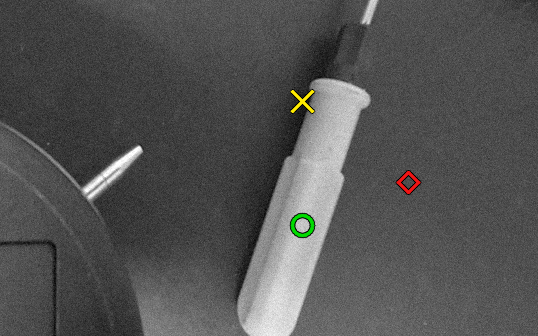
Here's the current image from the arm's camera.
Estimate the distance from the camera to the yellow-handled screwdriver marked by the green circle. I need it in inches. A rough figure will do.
6

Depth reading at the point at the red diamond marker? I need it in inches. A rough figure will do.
7

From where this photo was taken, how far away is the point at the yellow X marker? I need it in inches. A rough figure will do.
7

